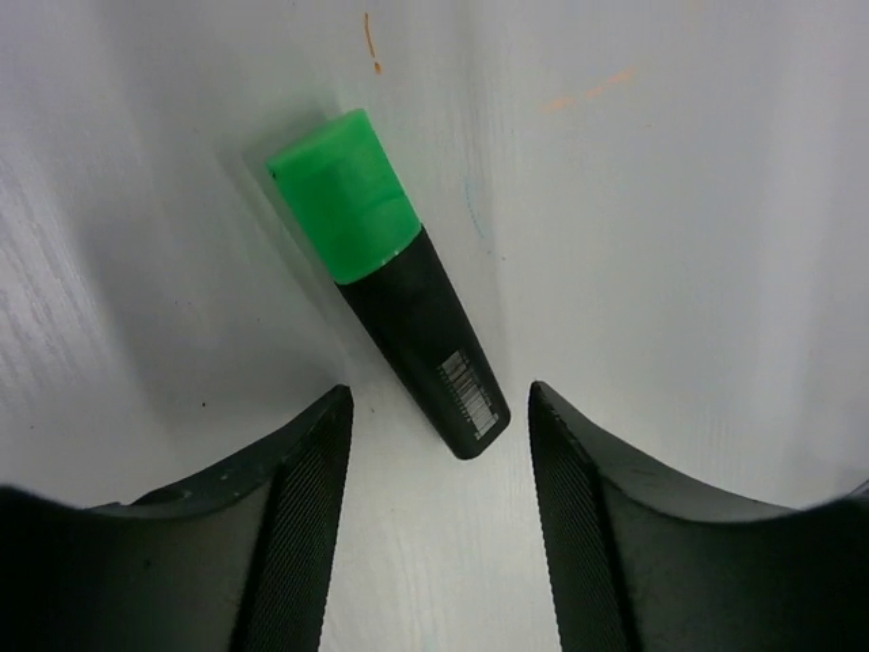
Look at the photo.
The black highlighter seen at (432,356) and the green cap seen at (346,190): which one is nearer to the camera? The green cap.
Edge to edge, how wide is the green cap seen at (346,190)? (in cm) 2.6 centimetres.
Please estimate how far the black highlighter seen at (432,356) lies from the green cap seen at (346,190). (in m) 0.050 metres.
